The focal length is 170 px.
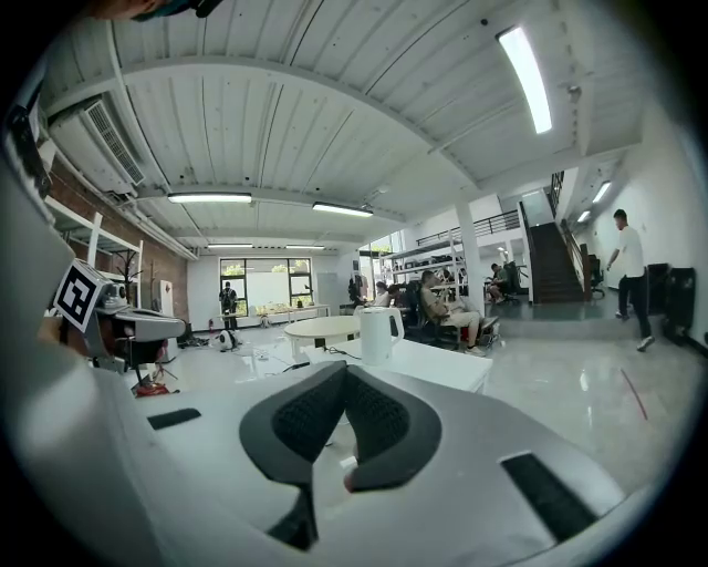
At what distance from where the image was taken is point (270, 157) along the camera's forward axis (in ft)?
4.408

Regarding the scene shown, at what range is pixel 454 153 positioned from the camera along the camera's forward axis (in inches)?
54.00

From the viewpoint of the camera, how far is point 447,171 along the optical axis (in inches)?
66.17

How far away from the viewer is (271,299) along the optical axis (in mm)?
3802

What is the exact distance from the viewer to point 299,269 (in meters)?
3.985

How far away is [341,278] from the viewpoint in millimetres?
4270

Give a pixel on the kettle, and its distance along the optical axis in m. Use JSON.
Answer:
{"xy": [376, 333], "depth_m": 0.583}

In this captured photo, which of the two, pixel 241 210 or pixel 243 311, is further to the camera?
pixel 243 311

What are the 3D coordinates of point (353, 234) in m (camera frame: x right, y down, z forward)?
(0.008, -1.284, 3.926)

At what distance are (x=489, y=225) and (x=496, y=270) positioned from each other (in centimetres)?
275.3

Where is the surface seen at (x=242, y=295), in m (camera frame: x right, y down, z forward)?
(-2.764, 0.207, 3.709)

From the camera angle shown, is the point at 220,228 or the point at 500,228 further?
the point at 500,228

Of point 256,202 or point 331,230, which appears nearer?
point 256,202

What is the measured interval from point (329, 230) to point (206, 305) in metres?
3.618

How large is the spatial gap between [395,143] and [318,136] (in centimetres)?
74.9

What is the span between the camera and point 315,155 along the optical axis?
1425 mm

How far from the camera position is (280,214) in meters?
2.590

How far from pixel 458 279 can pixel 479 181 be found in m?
1.495
